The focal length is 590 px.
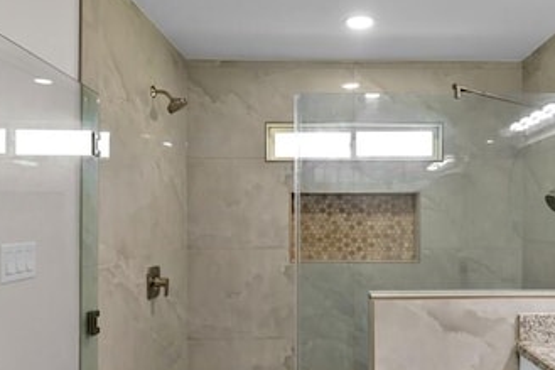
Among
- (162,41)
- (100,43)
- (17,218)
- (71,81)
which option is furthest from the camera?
(162,41)

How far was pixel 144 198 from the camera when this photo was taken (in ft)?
10.00

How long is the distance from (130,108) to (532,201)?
6.09 ft

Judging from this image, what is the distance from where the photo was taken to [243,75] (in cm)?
392

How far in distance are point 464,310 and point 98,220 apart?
1.49m

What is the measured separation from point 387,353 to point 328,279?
0.36 m

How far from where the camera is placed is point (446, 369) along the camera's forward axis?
2104mm

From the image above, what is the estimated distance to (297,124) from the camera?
2324 mm

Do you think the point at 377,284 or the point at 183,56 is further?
the point at 183,56

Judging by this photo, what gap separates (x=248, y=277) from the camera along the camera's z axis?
151 inches

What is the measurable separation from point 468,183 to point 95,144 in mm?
1465

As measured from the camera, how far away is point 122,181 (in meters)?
2.74

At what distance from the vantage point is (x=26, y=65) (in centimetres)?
183

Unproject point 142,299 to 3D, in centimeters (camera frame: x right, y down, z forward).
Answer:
(-66, 57, 297)

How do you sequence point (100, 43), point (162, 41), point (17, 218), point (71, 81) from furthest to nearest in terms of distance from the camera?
1. point (162, 41)
2. point (100, 43)
3. point (71, 81)
4. point (17, 218)

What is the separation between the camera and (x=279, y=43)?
138 inches

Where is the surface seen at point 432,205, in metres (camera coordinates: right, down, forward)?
(0.62, 0.08, 2.28)

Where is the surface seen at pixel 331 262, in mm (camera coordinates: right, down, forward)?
(215, 305, 2283)

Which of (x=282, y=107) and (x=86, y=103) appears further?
(x=282, y=107)

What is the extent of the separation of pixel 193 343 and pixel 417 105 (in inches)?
91.1

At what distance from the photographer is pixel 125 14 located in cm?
285

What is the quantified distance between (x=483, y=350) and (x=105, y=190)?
165 centimetres

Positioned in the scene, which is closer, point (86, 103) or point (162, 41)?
point (86, 103)
